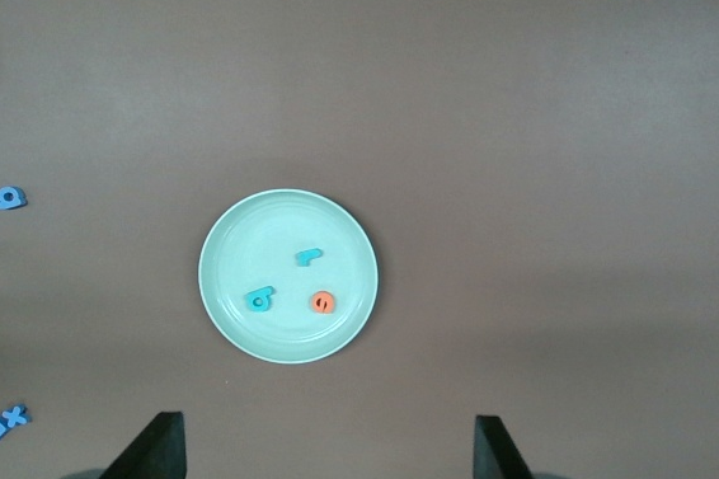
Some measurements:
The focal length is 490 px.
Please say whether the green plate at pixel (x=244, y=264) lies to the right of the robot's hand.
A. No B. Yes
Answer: A. No
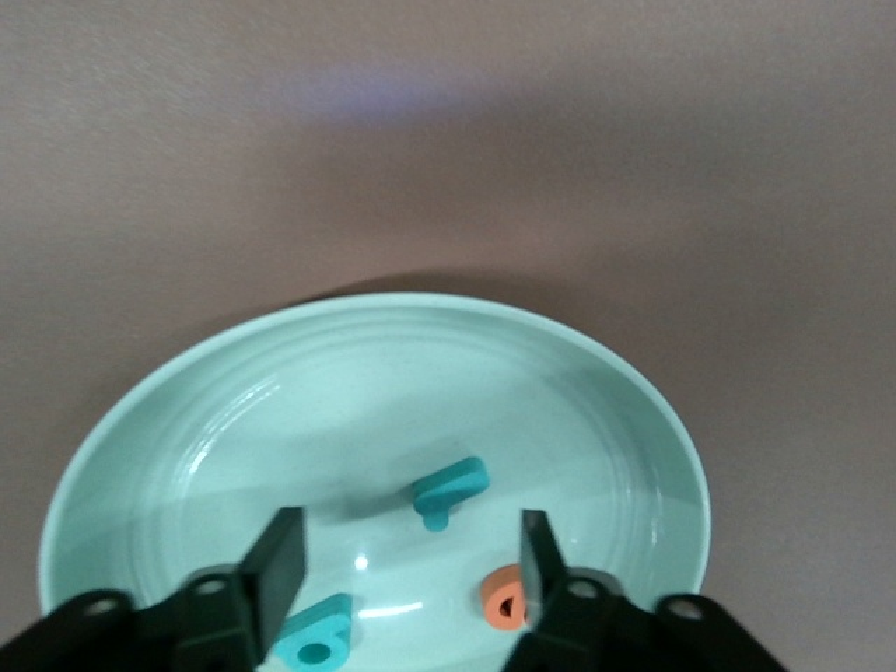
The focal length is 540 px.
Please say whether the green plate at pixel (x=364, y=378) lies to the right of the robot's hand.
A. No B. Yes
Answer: A. No
